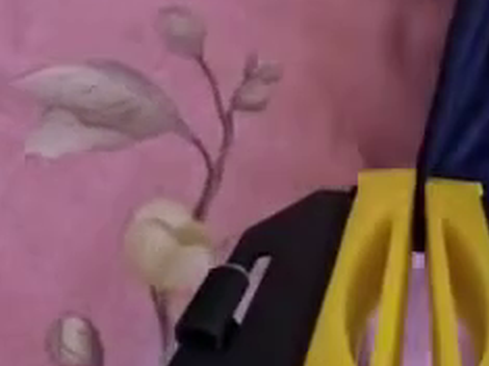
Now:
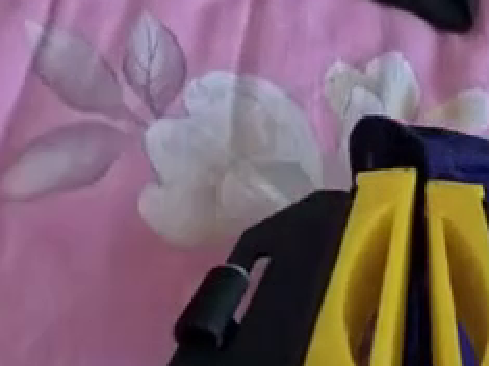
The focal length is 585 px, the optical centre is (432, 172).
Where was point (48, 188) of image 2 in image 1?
out of view
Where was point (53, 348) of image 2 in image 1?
out of view
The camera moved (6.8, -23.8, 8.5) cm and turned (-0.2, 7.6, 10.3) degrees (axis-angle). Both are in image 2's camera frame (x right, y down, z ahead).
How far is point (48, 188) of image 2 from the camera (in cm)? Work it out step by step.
Same point in image 1: out of view, so can't triangulate
Depth ≈ 21.6 cm
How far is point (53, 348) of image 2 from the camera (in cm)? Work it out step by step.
Same point in image 1: out of view, so can't triangulate
Depth ≈ 19.4 cm
